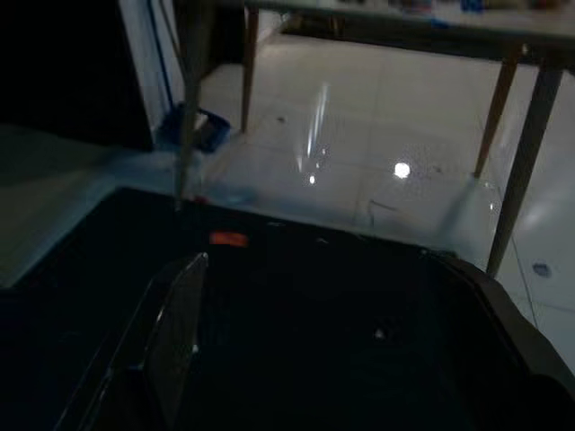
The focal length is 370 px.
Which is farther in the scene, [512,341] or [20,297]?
[20,297]

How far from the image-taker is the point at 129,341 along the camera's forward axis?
0.069 meters

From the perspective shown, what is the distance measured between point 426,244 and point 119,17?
1236mm

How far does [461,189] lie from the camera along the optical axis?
4.539 feet

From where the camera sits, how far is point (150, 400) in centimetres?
6.9

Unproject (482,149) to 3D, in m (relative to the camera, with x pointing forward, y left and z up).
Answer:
(1.356, -0.728, 0.230)

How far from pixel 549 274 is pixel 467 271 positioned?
4.139 ft

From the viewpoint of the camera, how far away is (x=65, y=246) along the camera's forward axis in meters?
1.088

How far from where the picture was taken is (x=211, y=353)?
2.828ft

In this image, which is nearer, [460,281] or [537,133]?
[460,281]

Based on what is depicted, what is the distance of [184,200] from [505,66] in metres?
1.124

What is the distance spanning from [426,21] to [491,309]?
80.6 cm

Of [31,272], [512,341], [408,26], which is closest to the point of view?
[512,341]

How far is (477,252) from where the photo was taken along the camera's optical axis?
1141mm

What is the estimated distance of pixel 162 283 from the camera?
8.6 centimetres

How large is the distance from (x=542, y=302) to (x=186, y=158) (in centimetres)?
111.2

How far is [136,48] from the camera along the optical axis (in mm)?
1274

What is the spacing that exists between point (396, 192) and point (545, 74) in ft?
2.094

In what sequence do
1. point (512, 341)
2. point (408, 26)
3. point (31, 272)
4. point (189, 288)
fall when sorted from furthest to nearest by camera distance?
point (31, 272)
point (408, 26)
point (189, 288)
point (512, 341)

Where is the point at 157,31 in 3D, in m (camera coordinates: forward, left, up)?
(1.354, 0.486, 0.669)

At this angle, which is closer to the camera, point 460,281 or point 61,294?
point 460,281

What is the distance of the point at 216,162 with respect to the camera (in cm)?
145.1

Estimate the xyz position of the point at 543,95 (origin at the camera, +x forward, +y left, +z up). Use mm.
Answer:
(792, -556, 252)
